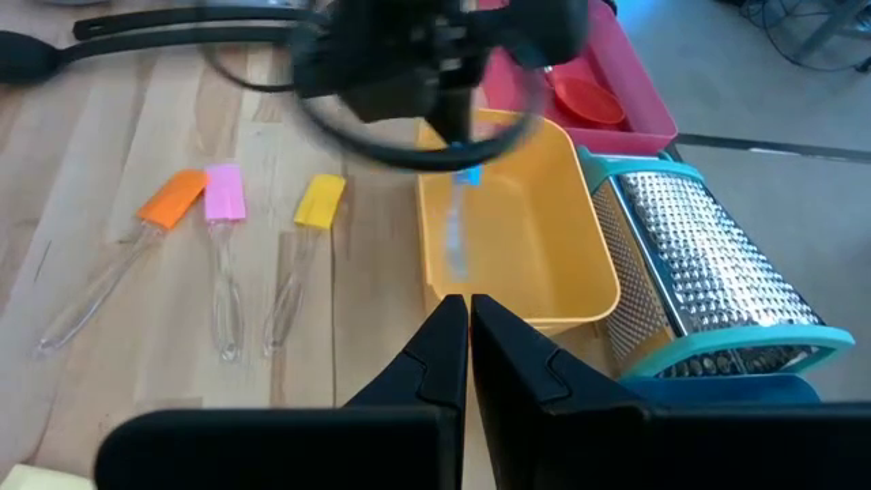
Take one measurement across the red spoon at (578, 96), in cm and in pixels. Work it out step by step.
True span ≈ 9.8 cm
Endpoints: (551, 86), (625, 115)
Apparent span = √((625 - 551)² + (115 - 86)²) = 79 px
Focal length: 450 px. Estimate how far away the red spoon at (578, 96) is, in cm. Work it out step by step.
Depth = focal length · true span / apparent span = 450 · 9.8 / 79 = 55.8 cm
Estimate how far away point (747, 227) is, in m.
1.829
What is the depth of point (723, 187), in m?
1.936
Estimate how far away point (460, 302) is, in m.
0.099
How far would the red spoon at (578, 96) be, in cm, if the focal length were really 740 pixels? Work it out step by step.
Depth = focal length · true span / apparent span = 740 · 9.8 / 79 = 91.8 cm
